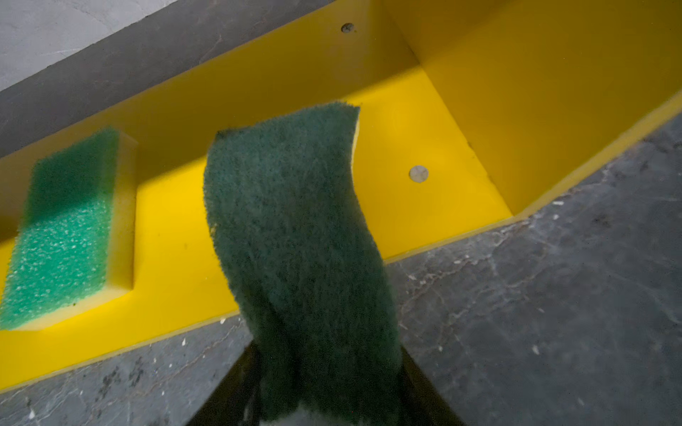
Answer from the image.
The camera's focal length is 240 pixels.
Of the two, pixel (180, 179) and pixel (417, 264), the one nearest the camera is pixel (417, 264).
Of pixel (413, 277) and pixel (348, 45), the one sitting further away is pixel (348, 45).
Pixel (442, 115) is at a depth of 138mm.
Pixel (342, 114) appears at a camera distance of 109mm.
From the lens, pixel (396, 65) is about 158mm away.
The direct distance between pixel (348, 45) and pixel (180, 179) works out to 151mm.
